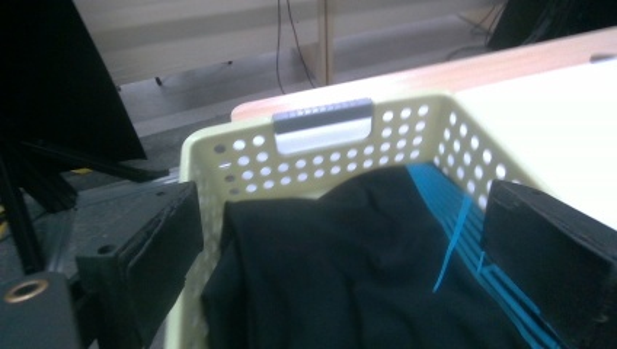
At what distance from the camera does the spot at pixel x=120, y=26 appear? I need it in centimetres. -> Looks like 112.4 centimetres.
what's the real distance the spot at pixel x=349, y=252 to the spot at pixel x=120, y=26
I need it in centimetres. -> 128.7 centimetres
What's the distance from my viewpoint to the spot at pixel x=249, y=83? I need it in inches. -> Maybe 63.1 inches.
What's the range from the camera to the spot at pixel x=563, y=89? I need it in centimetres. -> I'd say 38.2 centimetres.
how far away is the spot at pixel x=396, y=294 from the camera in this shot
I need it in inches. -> Its depth is about 7.9 inches.
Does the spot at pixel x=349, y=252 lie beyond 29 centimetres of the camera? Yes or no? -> No
